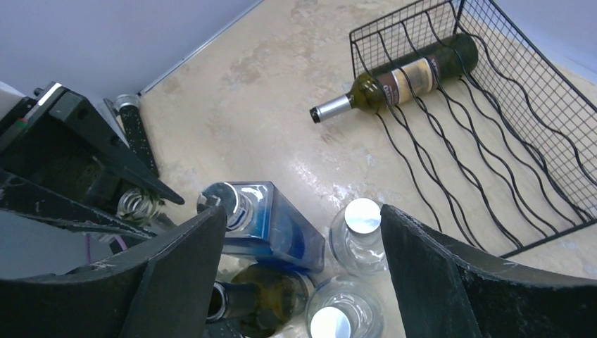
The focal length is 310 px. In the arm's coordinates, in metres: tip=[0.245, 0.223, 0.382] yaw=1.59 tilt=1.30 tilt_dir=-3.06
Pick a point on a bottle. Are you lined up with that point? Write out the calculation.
Bottle: pixel (365, 98)
Where the gripper would land if lowered vertically: (346, 286)
Gap right in the picture: about 0.049 m
Gap up in the picture: about 0.305 m
Picture right, in the arm's axes = (cos(yaw), sin(yaw)) = (cos(1.59), sin(1.59)) = (-0.019, 1.000)
Picture up, in the arm's axes = (-sin(yaw), cos(yaw)) = (-1.000, -0.019)
Move = gap right * picture right + gap up * picture up = 0.049 * (-0.019, 1.000) + 0.305 * (-1.000, -0.019) = (-0.306, 0.043) m
Target = tip + move = (0.245, 0.223) + (-0.306, 0.043) = (-0.061, 0.266) m
Length of the move = sqrt((-0.306)^2 + 0.043^2) = 0.309 m
Lined up (within 0.02 m)? 0.309 >= 0.02, so no
